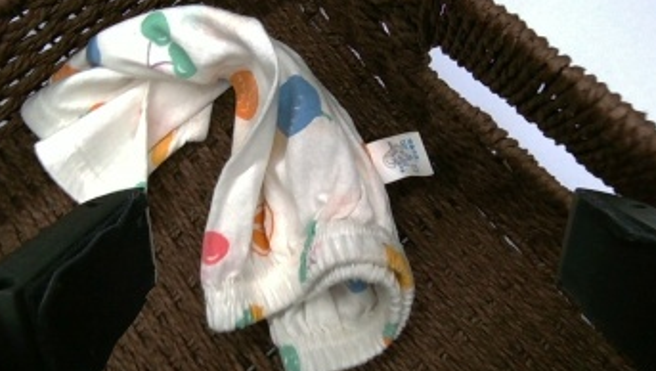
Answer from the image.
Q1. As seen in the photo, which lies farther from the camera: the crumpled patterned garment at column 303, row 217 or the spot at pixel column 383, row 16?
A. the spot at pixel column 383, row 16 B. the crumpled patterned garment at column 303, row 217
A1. B

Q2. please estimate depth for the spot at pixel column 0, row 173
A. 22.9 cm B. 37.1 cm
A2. A

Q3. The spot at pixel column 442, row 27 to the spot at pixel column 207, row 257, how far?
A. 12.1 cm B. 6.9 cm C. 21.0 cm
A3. A

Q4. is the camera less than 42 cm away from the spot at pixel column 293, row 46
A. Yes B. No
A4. A

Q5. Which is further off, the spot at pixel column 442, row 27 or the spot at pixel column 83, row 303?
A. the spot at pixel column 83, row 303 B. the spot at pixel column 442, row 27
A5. B

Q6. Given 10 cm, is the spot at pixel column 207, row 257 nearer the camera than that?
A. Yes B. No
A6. B

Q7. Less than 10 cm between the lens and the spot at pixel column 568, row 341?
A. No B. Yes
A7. A

